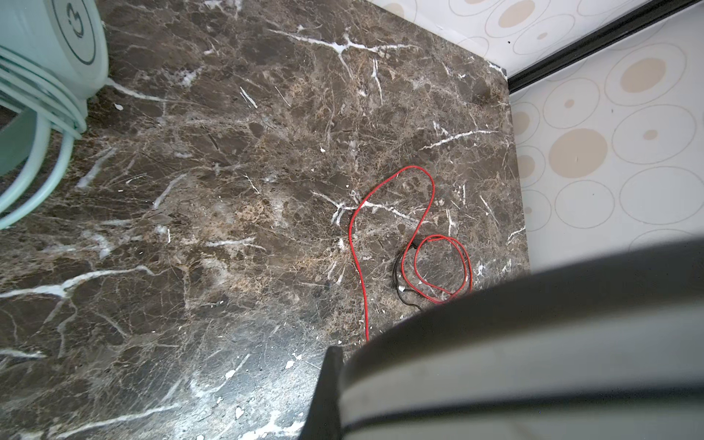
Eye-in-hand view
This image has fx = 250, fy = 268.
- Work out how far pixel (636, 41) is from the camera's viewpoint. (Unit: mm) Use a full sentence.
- The camera sees pixel (636, 41) at a depth of 491 millimeters.
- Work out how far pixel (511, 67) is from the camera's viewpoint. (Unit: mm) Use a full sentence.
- The camera sees pixel (511, 67) at a depth of 615 millimeters.
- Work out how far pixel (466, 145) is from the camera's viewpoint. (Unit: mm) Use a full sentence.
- The camera sees pixel (466, 145) at a depth of 507 millimeters.
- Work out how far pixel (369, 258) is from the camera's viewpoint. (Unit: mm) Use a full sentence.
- The camera sees pixel (369, 258) at a depth of 359 millimeters.
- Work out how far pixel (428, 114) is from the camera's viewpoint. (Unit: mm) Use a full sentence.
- The camera sees pixel (428, 114) at a depth of 452 millimeters.
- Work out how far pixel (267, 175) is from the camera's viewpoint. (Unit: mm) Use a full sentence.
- The camera sees pixel (267, 175) at a depth of 293 millimeters.
